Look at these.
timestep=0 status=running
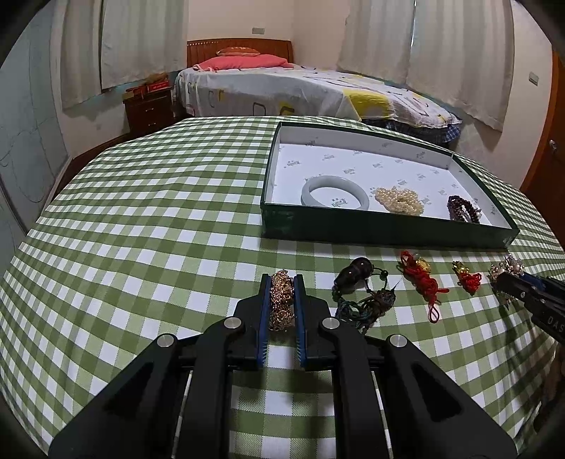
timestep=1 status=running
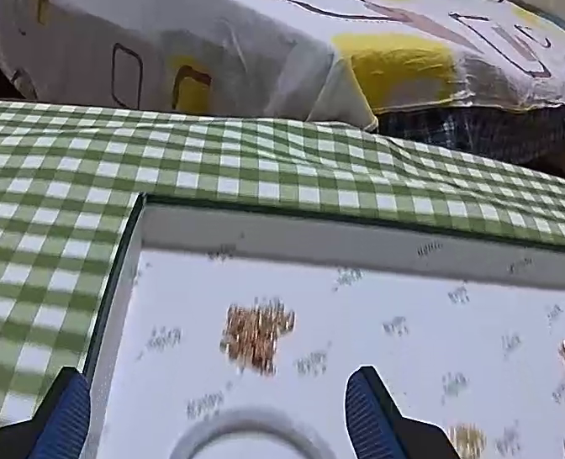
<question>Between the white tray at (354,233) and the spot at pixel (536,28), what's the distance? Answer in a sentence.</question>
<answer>The distance is about 133.0 cm.</answer>
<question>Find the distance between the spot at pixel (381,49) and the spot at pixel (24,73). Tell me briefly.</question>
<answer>Somewhere around 101.3 cm.</answer>
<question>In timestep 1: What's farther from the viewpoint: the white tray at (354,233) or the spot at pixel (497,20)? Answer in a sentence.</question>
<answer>It would be the spot at pixel (497,20).</answer>
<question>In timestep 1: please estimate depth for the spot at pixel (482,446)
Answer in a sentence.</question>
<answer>The camera is 22.3 cm from the spot at pixel (482,446).</answer>
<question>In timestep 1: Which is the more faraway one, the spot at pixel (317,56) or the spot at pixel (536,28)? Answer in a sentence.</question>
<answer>I'd go with the spot at pixel (536,28).</answer>
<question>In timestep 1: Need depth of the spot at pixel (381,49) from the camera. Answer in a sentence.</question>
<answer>It's roughly 55.5 cm from the lens.</answer>
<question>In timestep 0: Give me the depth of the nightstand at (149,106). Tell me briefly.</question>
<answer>144.9 cm from the camera.</answer>
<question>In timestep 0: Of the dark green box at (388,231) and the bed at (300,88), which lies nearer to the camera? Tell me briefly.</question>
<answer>the dark green box</answer>
